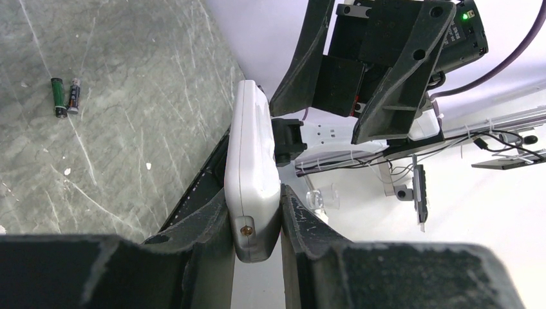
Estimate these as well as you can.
Q1. If you measured straight from the surface at (x=355, y=178) to the spot at (x=251, y=161) with a ruler, what would you get? [inches]
A1. 36.4 inches

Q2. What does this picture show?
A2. It shows a gripper holding a white object near a grey work surface, with another black mechanical gripper close by.

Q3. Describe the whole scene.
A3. A dark gripper holds a long white object with a metallic end over a scuffed grey surface, where two small batteries lie side by side. On the right, another black gripper or robot part reaches in from above. Behind it are a white wall and some equipment with cables.

Q4. depth from camera for the spot at (x=251, y=161)
[inches]
A4. 4.3 inches

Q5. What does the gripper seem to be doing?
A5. Holding a white object above a table

Q6. How far is it from the surface at (x=377, y=161) over to the surface at (x=18, y=269)? [inches]
A6. 34.9 inches

Q7. State how much farther from the camera the surface at (x=366, y=201) is than the surface at (x=377, y=161). [inches]
A7. 6.8 inches

